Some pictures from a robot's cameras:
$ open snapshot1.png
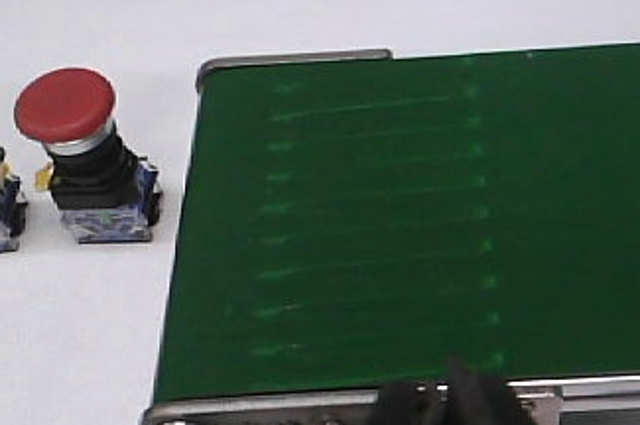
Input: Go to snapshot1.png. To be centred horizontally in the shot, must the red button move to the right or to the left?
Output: Right.
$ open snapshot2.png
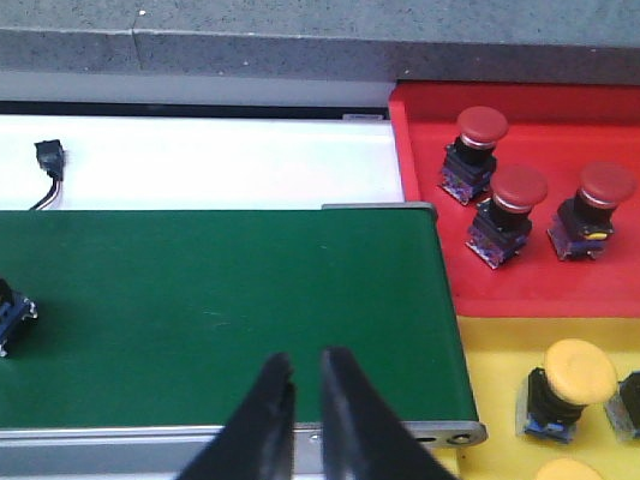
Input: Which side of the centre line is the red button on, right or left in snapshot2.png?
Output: Right.
